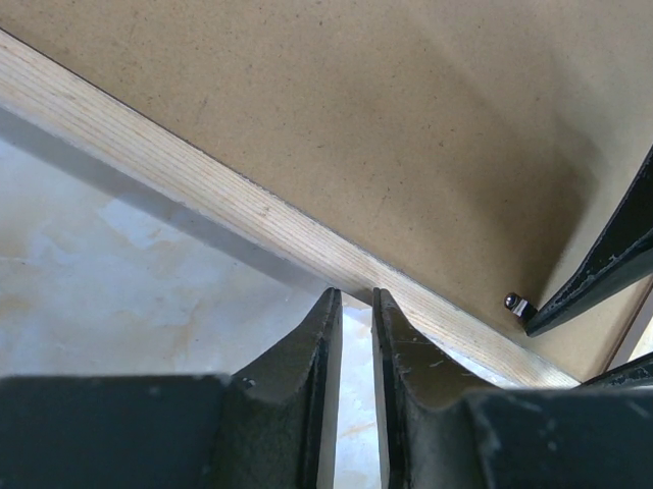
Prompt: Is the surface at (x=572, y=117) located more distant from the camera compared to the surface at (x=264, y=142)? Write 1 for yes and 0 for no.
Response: 1

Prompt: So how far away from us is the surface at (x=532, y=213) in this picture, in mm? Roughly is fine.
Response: Approximately 182 millimeters.

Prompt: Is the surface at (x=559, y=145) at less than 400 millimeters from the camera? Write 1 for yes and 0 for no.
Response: 1

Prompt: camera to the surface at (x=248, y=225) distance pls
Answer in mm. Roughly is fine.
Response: Approximately 136 millimeters.

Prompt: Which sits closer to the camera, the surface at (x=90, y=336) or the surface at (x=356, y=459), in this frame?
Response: The surface at (x=90, y=336).

